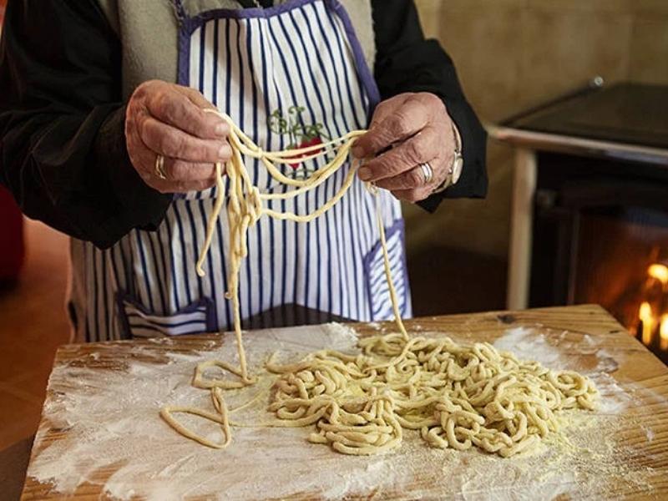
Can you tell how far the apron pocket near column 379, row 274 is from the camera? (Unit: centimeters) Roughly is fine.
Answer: 172 cm
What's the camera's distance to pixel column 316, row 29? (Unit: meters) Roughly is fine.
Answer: 1.60 m
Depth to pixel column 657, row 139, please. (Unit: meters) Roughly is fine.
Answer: 1.98 m
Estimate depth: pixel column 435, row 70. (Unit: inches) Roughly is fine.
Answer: 66 in
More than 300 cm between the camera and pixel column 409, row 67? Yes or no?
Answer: No
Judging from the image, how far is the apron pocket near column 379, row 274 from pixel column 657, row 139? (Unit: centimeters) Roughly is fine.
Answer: 49 cm
